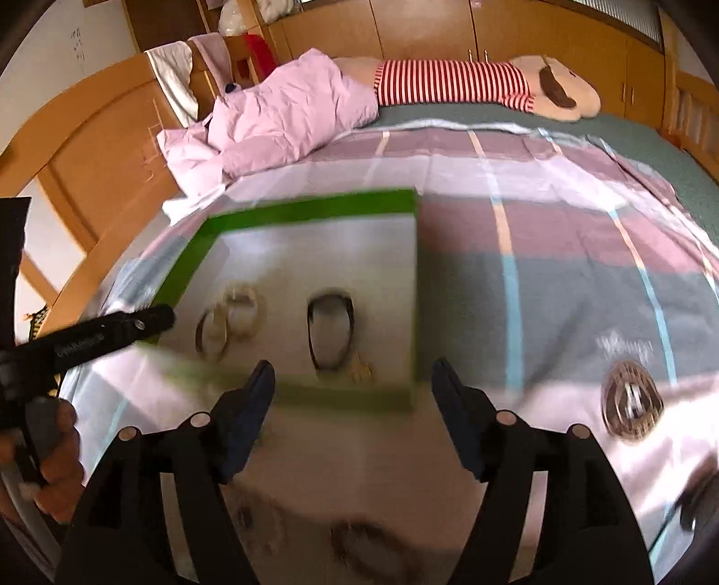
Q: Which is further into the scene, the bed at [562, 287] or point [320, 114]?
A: point [320, 114]
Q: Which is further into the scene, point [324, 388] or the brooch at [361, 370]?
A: brooch at [361, 370]
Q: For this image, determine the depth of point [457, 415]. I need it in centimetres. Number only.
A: 8.5
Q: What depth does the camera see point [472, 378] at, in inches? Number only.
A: 8.1
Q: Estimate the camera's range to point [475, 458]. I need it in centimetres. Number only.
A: 6.7
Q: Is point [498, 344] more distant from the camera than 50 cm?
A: no
